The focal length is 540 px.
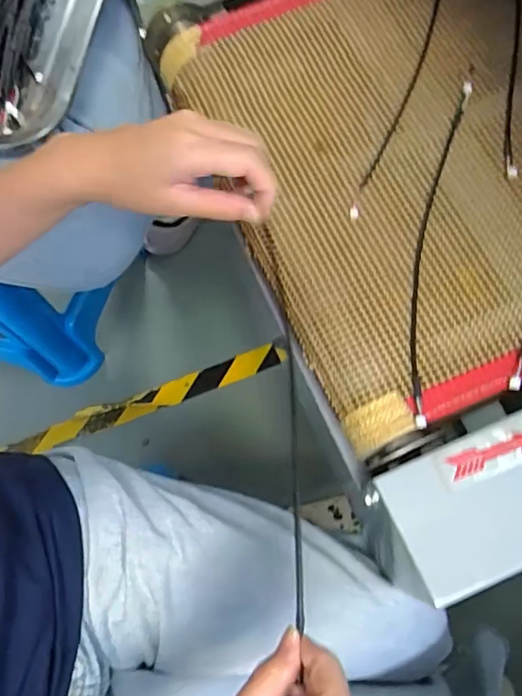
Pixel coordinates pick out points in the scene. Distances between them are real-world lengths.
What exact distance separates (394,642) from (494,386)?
239 mm

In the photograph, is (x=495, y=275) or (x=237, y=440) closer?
(x=495, y=275)

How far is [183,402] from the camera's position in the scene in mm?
1005

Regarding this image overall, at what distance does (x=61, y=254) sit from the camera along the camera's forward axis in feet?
1.501

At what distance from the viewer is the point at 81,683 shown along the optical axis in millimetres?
360

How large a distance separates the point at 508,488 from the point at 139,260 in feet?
2.888

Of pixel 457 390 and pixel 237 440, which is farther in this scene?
pixel 237 440

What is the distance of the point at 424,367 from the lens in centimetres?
37.0

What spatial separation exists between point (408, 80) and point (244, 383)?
0.644 m

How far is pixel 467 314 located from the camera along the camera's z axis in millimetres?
381

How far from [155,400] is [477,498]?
750 mm

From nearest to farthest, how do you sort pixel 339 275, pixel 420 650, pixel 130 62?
pixel 339 275 → pixel 420 650 → pixel 130 62

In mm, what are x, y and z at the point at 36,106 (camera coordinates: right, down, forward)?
(-187, -200, 461)

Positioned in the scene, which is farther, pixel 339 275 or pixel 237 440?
pixel 237 440

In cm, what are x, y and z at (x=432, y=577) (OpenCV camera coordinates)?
(10.5, 14.0, 31.7)

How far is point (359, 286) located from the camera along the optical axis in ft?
1.288

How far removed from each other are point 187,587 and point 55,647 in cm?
9.9

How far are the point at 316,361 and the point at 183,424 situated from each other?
66.1 centimetres

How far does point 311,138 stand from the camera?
43.7cm

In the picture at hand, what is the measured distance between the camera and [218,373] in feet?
3.324

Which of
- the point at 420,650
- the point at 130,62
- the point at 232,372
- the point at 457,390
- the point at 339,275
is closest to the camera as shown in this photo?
the point at 457,390

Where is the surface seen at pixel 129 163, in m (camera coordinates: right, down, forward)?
(-0.075, -0.104, 0.313)

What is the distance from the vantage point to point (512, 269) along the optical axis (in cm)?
38.8
